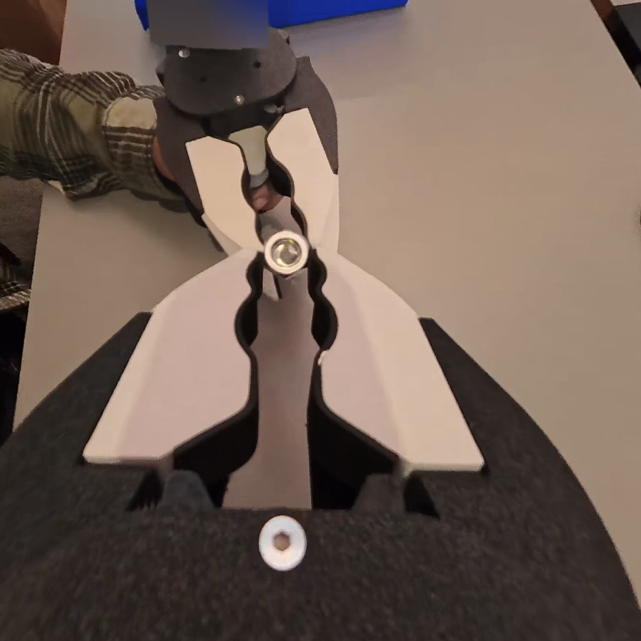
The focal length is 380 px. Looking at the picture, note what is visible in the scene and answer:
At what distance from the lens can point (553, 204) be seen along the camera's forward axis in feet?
1.116

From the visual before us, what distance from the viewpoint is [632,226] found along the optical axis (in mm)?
337

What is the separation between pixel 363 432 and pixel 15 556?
2.10 inches

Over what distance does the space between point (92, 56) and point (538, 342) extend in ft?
1.709

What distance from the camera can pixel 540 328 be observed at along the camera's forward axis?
1.026ft

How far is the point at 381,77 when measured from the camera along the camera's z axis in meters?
0.371

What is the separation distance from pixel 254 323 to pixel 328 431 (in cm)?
4.6

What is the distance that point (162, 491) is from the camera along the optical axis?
0.209 ft

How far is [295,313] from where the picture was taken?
0.309 meters

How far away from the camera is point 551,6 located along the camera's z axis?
0.399 m

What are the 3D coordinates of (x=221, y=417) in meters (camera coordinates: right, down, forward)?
(-0.018, 0.017, 0.070)

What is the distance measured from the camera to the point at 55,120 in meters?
0.270

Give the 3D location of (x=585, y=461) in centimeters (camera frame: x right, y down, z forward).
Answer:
(17.7, 9.2, 29.1)

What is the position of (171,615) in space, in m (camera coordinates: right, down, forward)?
(-0.017, 0.033, 0.045)

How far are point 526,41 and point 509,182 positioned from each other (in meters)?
0.177

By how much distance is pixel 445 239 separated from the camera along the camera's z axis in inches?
12.96
